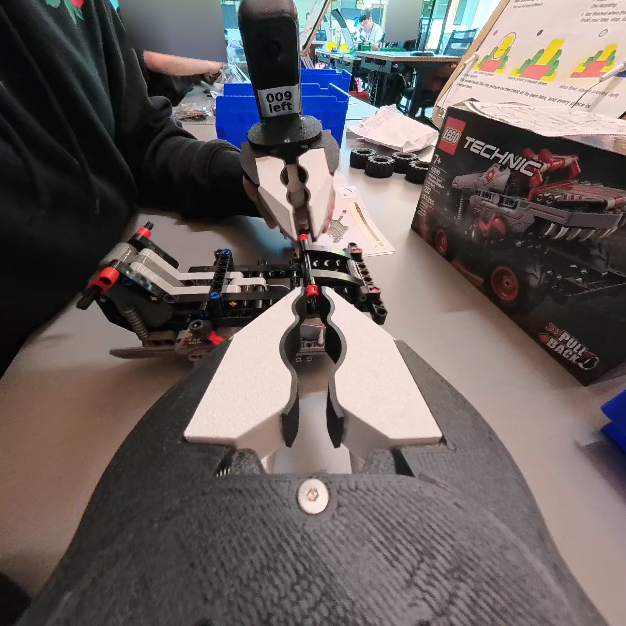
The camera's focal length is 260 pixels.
Question: Does the instruction leaflet at [359, 220] appear closer to the camera than the point at [285, 228] in this picture? Answer yes or no.
Answer: No

Question: Estimate the camera's range to the point at [93, 479]. Use mm. Roughly is fine. Tell me briefly.
Answer: The point at [93, 479] sits 159 mm from the camera.

Question: What is the distance between the camera and the white paper bag at [396, 132], in mm? Roughly is fine. Answer in a sentence.
Answer: From the lens, the white paper bag at [396, 132] is about 599 mm away.

Question: Which one's further back, the point at [536, 381] or the point at [576, 613]? Answer in a sentence.
Answer: Seen from the camera, of the point at [536, 381] and the point at [576, 613] the further one is the point at [536, 381].

Question: How far does the camera sit from the point at [397, 139], in mm? Roughly is fine. Answer in a sentence.
Answer: The estimated depth of the point at [397, 139] from the camera is 585 mm.

Question: farther from camera: the point at [355, 14] than the point at [490, 31]? Answer yes or no.
Answer: Yes

